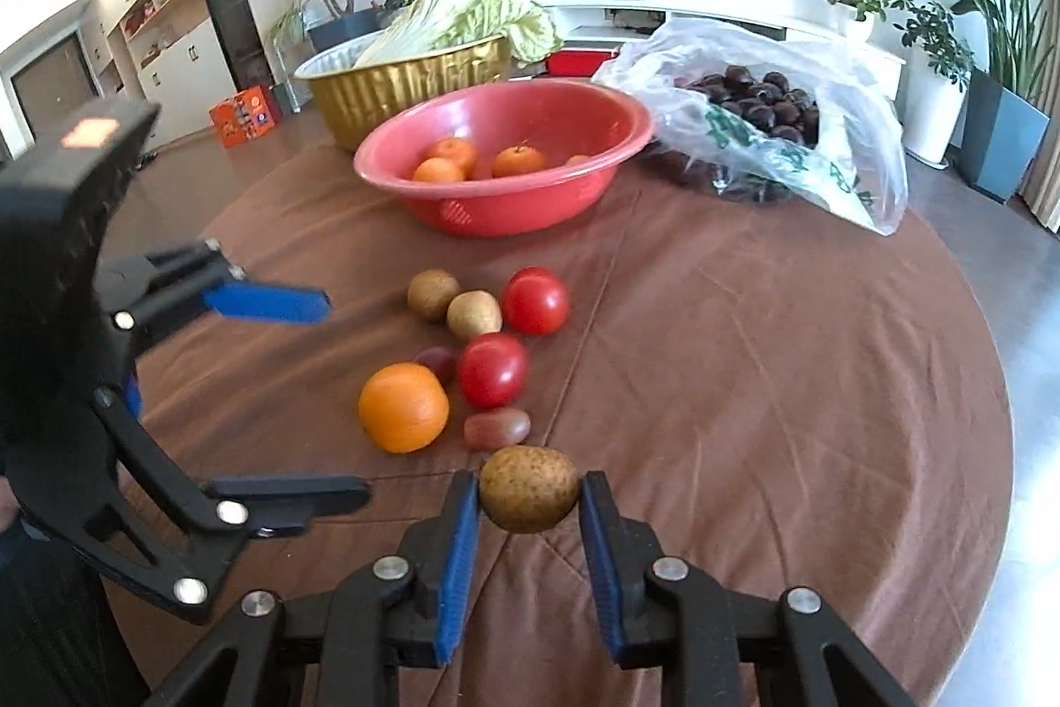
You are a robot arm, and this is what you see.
the tomato at (491, 366) is the destination; in depth from the camera, the red basket at (561, 117) goes closer
The photo shows the red basket at (561, 117), relative to the bag at (854, 171), on the left.
For the tomato at (491, 366) to get to the bag at (854, 171), it must be dragged across the image to the right.
In distance from the camera, the red basket at (561, 117) compared with the small brown speckled fruit at (528, 489) is farther.
Taking the small brown speckled fruit at (528, 489) as reference, the bag at (854, 171) appears on the right side in the photo.
Along the camera's depth axis, the tomato at (491, 366) relative to the bag at (854, 171) is closer.
